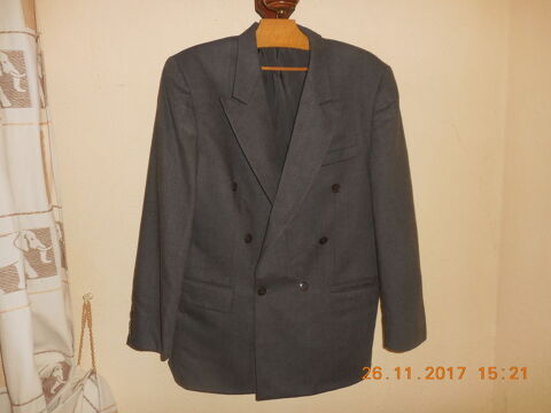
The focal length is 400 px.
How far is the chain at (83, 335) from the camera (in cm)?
97.0
